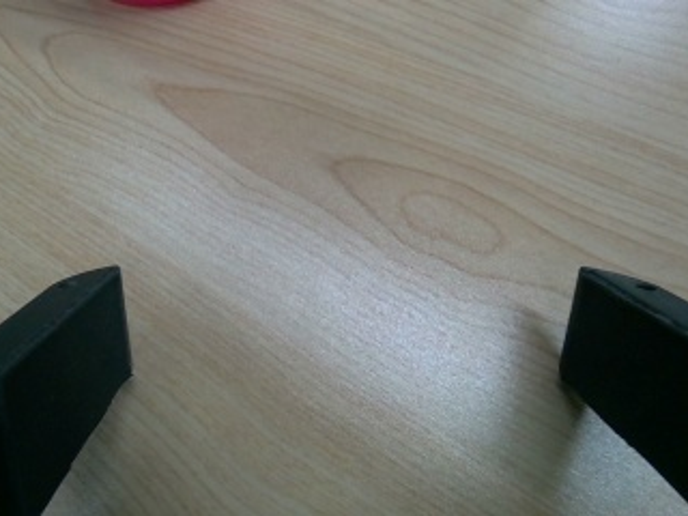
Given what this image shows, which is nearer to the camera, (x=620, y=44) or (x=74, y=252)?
(x=74, y=252)

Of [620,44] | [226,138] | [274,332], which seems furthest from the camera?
[620,44]

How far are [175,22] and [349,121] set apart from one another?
0.065 m

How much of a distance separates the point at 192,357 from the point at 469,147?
86mm

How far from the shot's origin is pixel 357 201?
0.381ft

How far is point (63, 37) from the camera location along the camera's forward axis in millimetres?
135

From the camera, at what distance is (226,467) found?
90 mm

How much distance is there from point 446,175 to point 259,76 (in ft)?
0.195

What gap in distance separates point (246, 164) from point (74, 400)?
71 millimetres

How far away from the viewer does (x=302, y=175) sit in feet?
0.389

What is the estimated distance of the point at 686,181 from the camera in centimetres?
12.3

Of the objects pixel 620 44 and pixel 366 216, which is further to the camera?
pixel 620 44

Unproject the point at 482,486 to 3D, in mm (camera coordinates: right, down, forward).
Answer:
(26, 44, 92)

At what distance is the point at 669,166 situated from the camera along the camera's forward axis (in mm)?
125

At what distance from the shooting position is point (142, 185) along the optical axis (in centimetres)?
11.5

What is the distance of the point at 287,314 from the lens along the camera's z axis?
0.103m

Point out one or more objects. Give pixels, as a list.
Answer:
- pink bottle (153, 3)

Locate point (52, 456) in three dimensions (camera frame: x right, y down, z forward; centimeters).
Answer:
(-4.0, 2.8, 6.1)
